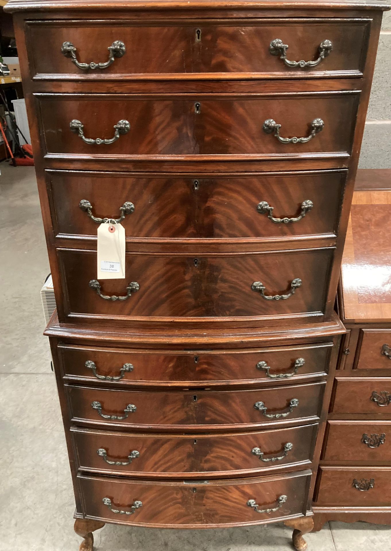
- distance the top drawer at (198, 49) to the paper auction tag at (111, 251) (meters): 0.43
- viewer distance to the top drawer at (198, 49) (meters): 1.10
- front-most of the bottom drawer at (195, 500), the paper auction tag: paper auction tag
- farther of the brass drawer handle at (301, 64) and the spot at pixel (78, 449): spot at pixel (78, 449)
